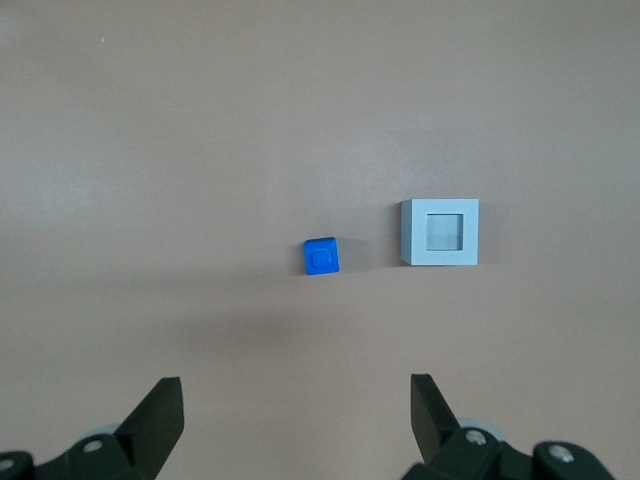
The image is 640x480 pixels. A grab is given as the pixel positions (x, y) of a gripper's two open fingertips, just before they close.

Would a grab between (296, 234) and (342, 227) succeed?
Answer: No

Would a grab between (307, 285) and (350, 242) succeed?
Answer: Yes

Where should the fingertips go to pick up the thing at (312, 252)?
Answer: [[298, 257], [344, 253]]

